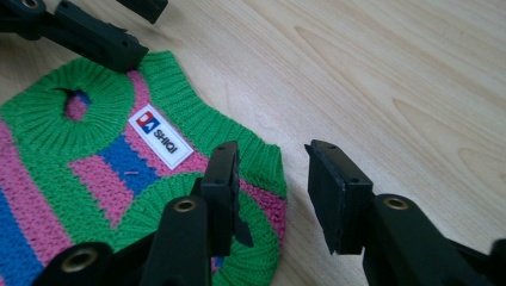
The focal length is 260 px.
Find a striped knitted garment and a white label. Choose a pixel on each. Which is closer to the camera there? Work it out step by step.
Striped knitted garment: at (88, 185), depth ≈ 11.2 cm
White label: at (153, 128), depth ≈ 13.2 cm
Comparison: 11.2 < 13.2
Closer: striped knitted garment
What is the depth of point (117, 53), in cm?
13.5
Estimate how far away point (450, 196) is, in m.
0.120
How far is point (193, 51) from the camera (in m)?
0.166
